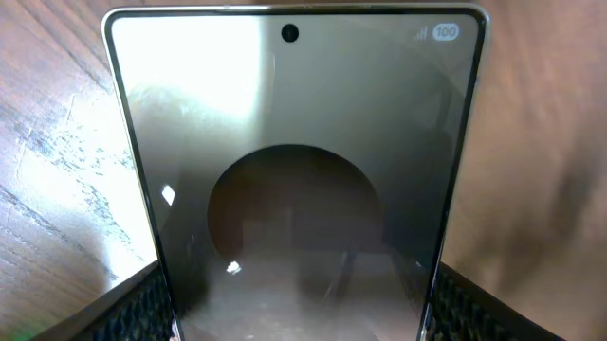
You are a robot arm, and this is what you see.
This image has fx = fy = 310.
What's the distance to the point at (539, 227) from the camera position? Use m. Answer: 0.257 metres
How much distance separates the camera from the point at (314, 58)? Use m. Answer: 0.069 metres
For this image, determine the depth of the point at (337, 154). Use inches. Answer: 3.1 inches
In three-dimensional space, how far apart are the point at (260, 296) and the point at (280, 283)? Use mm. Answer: 8 millimetres
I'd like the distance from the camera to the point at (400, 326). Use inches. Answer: 3.8 inches
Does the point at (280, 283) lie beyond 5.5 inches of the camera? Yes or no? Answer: no
